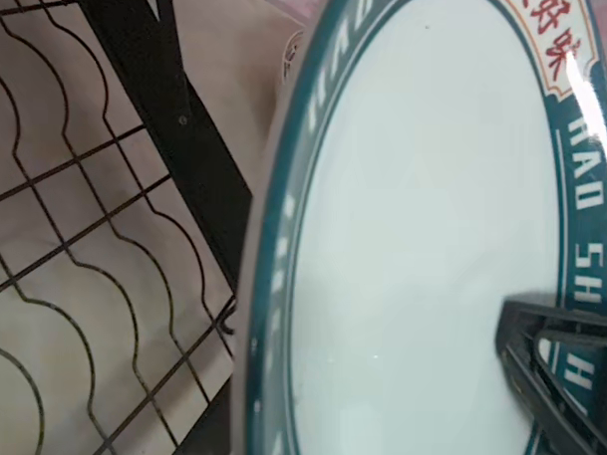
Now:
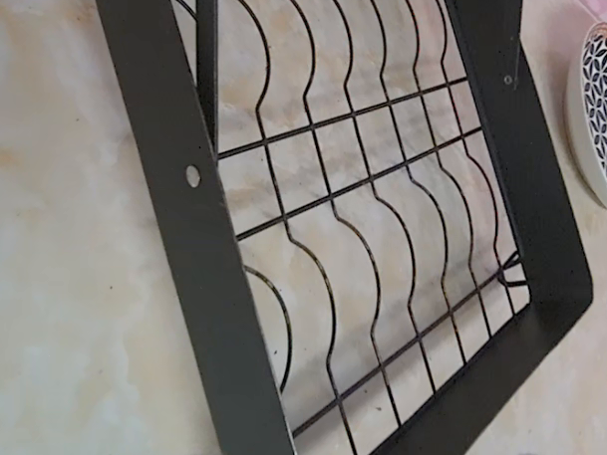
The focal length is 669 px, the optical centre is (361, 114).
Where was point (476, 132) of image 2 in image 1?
[164, 182]
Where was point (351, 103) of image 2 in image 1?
out of view
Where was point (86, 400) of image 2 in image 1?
out of view
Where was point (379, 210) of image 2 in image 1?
[32, 312]
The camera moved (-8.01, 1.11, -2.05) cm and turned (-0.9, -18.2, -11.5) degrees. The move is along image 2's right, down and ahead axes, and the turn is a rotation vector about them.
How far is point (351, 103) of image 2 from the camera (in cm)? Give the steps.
Match in image 1: out of view, so can't triangulate
Depth ~ 39.8 cm
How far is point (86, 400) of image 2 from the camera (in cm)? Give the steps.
Match in image 1: out of view, so can't triangulate
Depth ~ 27.0 cm
